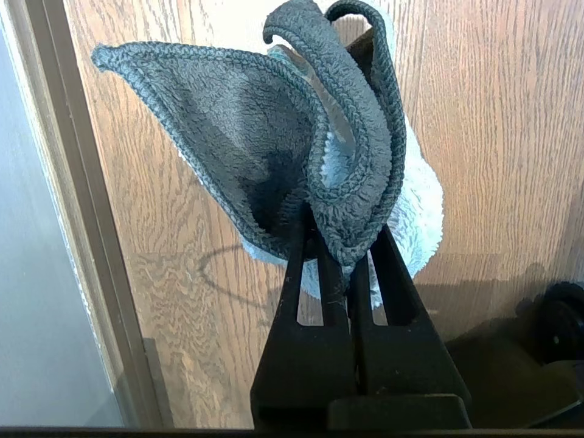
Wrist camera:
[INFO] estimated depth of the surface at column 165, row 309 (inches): 22.2
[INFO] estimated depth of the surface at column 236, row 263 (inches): 20.8
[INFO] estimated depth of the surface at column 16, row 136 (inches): 14.5
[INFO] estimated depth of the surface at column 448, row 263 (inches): 20.4
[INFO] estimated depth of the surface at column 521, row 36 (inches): 15.9
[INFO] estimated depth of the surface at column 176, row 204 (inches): 19.6
